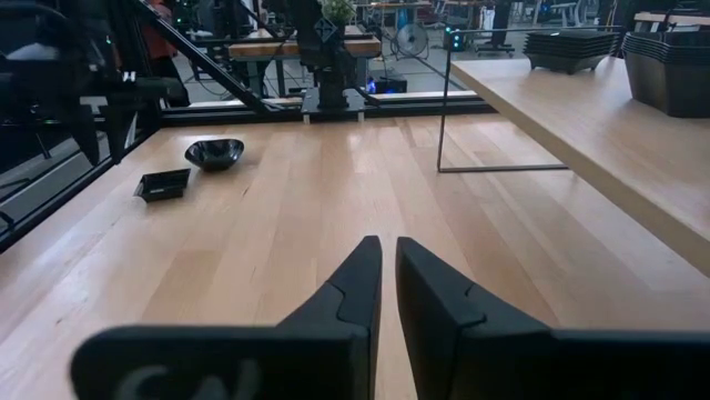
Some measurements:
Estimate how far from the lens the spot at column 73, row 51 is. Around 35.0 cm.
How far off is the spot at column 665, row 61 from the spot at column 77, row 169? Around 74.7 cm.
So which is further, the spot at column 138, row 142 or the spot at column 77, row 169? The spot at column 138, row 142.
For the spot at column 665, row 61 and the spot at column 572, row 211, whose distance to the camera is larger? The spot at column 572, row 211.
